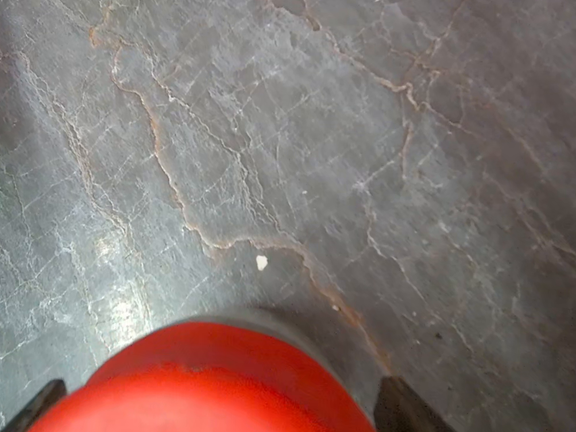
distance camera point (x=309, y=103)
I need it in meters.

0.205

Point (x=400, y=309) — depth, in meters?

0.187

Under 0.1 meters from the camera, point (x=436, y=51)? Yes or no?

No

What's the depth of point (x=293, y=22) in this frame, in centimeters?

21.4

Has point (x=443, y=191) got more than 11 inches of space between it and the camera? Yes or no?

No

